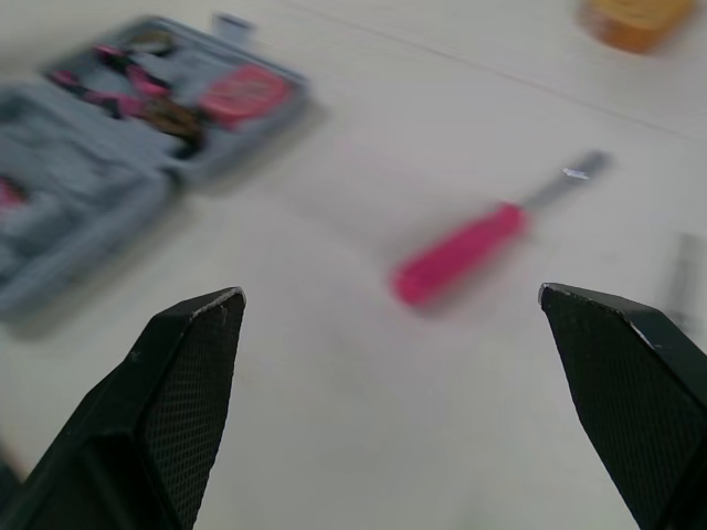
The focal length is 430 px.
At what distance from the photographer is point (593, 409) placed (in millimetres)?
79

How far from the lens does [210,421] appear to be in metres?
0.077

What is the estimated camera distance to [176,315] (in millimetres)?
73

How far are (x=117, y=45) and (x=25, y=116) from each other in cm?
10.0

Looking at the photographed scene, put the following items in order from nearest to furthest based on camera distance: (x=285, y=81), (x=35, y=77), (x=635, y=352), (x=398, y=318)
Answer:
(x=635, y=352) < (x=398, y=318) < (x=285, y=81) < (x=35, y=77)

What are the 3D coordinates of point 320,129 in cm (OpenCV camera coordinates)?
(-2.4, -9.6, 30.4)

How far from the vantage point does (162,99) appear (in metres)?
0.315

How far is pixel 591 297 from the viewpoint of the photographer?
84 millimetres

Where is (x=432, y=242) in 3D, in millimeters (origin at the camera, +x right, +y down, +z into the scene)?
(44, -13, 243)

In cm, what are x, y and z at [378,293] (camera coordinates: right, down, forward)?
(1.3, 1.5, 22.6)

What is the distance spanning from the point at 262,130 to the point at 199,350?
0.814 ft

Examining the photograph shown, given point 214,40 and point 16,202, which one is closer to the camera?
point 16,202

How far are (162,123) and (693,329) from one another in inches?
13.25

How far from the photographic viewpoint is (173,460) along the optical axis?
6.3 centimetres

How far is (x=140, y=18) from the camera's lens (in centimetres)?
41.4

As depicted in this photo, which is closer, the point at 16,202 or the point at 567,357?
the point at 567,357

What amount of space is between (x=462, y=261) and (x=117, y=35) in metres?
0.362

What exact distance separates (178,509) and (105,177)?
0.855 feet

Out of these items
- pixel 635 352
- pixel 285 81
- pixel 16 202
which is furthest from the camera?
pixel 285 81

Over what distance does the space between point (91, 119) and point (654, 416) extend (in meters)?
0.359

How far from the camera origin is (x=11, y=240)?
24.1cm

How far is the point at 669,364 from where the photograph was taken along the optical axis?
0.202 feet

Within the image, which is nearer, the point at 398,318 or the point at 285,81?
the point at 398,318
